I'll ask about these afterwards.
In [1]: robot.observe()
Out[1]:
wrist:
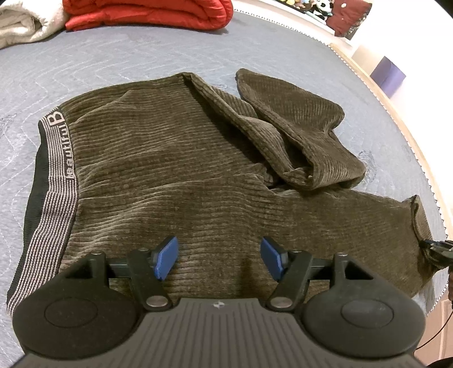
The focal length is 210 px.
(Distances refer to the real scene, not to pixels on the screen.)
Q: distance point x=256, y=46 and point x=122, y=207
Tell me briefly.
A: 26.6 in or so.
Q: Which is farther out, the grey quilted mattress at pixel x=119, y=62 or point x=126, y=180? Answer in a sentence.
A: The grey quilted mattress at pixel x=119, y=62 is deeper.
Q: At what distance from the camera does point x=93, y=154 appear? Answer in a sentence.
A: The depth is 8.7 in.
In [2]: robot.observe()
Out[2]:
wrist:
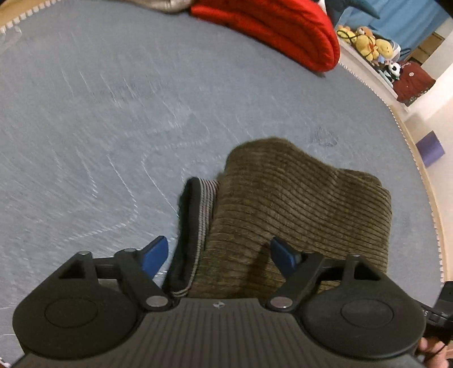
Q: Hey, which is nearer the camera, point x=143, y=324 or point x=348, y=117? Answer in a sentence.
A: The nearer one is point x=143, y=324.
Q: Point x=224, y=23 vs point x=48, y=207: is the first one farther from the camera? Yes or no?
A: Yes.
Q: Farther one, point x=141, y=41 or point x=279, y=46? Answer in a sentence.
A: Point x=279, y=46 is further away.
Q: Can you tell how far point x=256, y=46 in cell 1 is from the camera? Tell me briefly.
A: Roughly 23.2 in.
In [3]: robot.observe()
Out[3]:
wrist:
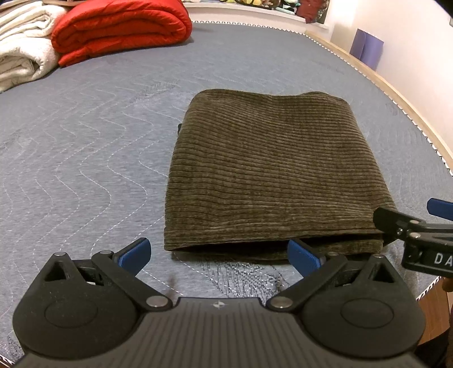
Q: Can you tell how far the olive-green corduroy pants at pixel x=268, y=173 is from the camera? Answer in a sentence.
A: It's 7.9 in away.
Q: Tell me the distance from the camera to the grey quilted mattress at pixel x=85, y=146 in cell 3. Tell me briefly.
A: Maybe 11.5 in.
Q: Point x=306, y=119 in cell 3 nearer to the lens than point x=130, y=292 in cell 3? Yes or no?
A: No.
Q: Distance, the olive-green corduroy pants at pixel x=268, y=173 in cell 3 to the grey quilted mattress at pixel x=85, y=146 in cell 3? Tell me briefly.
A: Straight line: 11.7 in.
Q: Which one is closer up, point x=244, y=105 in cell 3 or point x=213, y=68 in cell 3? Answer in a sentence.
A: Point x=244, y=105 in cell 3 is in front.
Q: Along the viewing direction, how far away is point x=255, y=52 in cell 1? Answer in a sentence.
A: It's 21.7 in away.
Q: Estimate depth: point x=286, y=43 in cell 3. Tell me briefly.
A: About 33.2 in from the camera.
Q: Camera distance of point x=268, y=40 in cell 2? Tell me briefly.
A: 23.6 in.
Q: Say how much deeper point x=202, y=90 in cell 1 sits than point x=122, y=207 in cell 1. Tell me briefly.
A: Something like 4.4 in.
